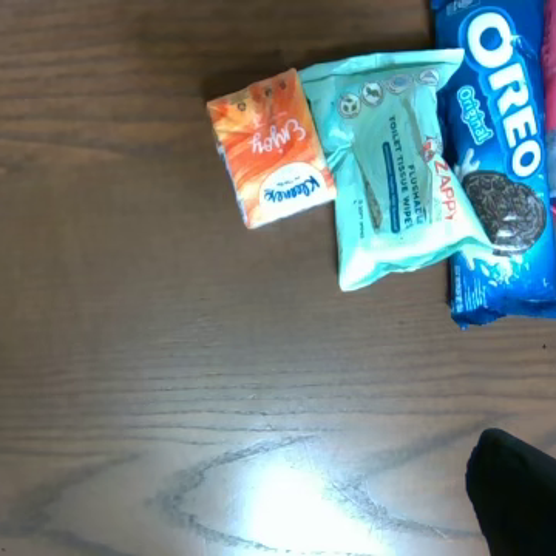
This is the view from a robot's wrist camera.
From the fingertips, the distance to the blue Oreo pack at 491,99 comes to 24.5 cm.
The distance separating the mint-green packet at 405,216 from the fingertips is 19.9 cm.
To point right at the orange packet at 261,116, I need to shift 1.9 cm right and 3.2 cm up.
